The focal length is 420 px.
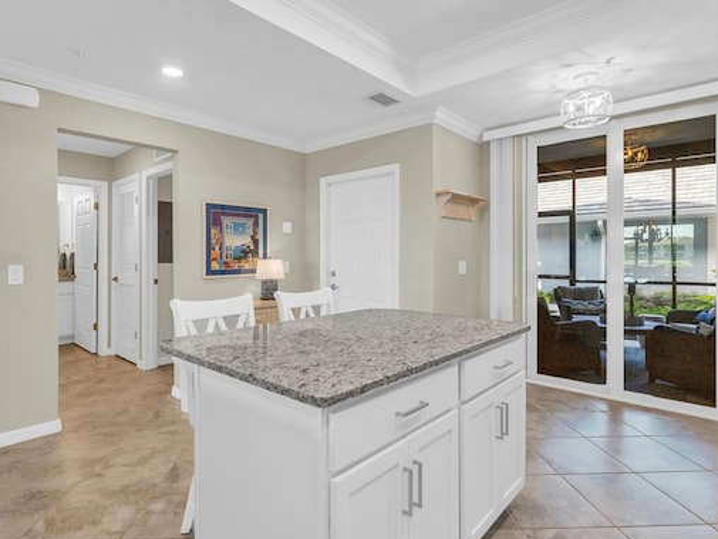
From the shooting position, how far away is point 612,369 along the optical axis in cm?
371

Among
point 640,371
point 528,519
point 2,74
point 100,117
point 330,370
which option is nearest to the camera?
point 330,370

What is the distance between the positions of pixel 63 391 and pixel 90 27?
9.97 ft

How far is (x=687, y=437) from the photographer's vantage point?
2.94 metres

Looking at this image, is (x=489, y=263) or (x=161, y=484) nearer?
(x=161, y=484)

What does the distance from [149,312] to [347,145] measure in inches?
107

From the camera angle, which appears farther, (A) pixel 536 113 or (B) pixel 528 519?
(A) pixel 536 113

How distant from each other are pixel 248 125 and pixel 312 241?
136 centimetres

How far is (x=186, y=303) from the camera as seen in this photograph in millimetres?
1998

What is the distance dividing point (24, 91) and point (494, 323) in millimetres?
3225

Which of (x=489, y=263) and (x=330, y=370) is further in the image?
(x=489, y=263)

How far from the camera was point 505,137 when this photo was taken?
412cm

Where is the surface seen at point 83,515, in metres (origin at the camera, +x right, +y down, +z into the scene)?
(-1.30, 1.15, 1.95)

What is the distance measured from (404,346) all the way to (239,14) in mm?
1844

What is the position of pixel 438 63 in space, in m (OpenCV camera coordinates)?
(0.58, -1.50, 3.05)

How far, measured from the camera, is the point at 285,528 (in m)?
1.14

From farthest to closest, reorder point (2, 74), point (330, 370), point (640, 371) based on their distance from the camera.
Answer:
point (640, 371) → point (2, 74) → point (330, 370)

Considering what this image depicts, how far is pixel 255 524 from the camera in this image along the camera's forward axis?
1.23 metres

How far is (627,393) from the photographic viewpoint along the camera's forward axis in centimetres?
365

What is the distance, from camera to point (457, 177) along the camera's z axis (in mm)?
3963

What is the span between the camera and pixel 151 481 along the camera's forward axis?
88.5 inches

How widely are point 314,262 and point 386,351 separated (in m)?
3.15

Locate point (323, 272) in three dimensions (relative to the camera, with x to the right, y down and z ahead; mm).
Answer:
(-386, 27, 4490)
